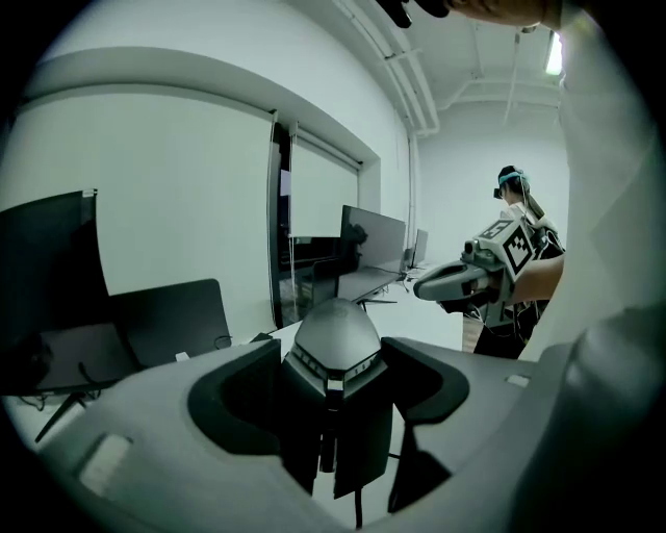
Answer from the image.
depth of the computer mouse located at (333, 335): 10.1 centimetres
depth at the spot at (267, 312): 74.6 centimetres
the spot at (457, 170) camera range: 169.1 centimetres
more distant: the spot at (262, 244) or the spot at (413, 202): the spot at (413, 202)
camera range to the spot at (286, 184): 80.6 centimetres
